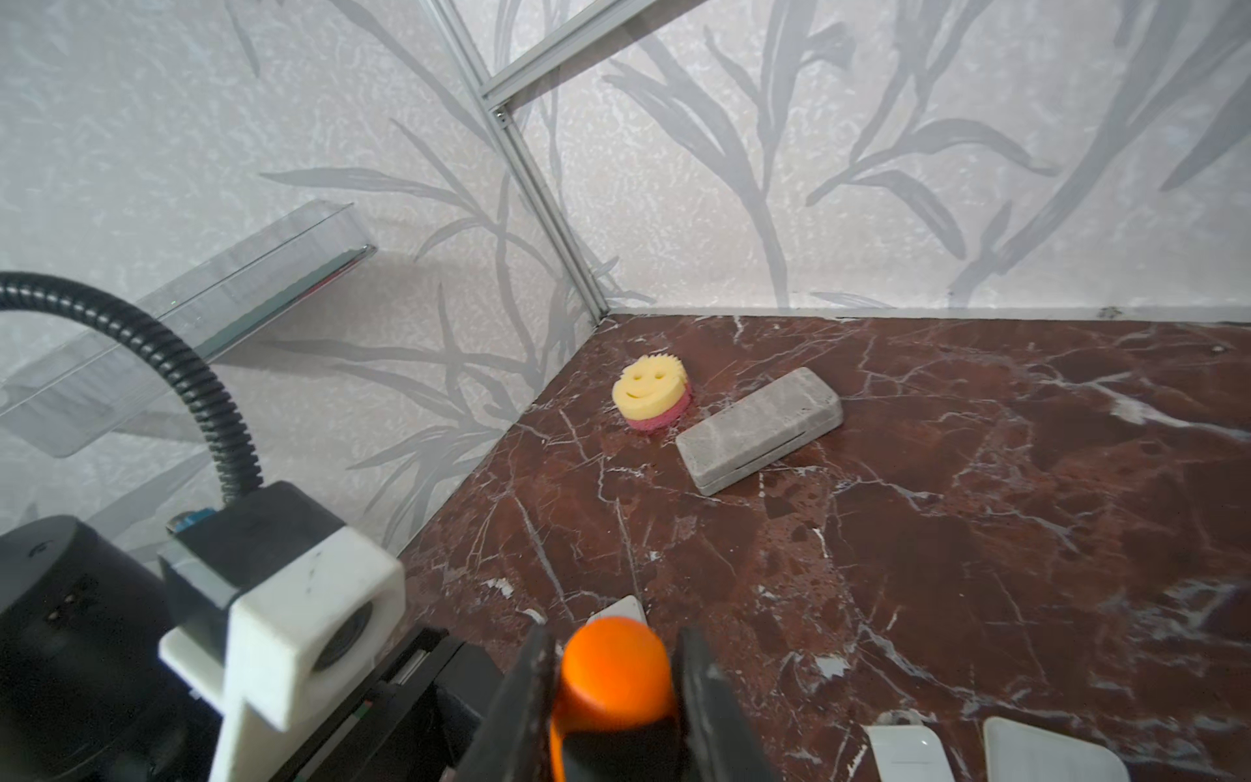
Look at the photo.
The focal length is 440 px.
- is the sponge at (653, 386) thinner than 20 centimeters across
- yes
